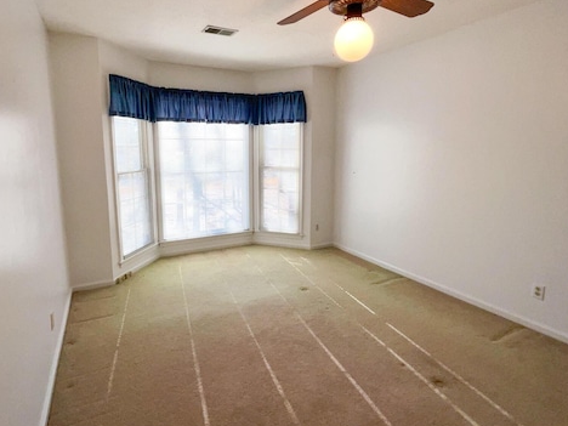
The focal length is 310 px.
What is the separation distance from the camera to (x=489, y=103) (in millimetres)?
2821

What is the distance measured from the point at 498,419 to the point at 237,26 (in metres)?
3.25

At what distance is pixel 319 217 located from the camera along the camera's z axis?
4.56 meters

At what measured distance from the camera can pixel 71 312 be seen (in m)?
2.69

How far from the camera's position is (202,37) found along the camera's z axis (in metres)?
2.81

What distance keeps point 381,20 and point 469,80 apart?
99cm

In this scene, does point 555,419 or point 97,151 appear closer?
point 555,419

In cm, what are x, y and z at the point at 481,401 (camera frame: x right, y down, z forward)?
(113, 108, 204)

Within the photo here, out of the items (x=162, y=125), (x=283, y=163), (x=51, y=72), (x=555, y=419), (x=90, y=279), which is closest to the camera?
(x=555, y=419)

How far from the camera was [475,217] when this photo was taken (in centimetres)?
308

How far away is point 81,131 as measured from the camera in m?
2.80

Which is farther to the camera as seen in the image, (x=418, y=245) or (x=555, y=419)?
(x=418, y=245)

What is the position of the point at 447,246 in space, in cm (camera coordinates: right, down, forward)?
(160, 32, 334)

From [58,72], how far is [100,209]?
1.37 meters

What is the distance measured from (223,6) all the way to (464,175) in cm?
261

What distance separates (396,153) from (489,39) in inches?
52.0

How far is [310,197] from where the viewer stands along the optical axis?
4.42 metres

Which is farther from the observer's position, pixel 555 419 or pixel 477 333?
pixel 477 333

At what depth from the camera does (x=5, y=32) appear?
127cm

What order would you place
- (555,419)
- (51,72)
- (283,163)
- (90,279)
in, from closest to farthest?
(555,419) → (51,72) → (90,279) → (283,163)

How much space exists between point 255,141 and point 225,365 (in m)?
3.04

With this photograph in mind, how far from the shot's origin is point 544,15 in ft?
7.95

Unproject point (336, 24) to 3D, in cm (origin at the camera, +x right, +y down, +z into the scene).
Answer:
(45, -165, 264)
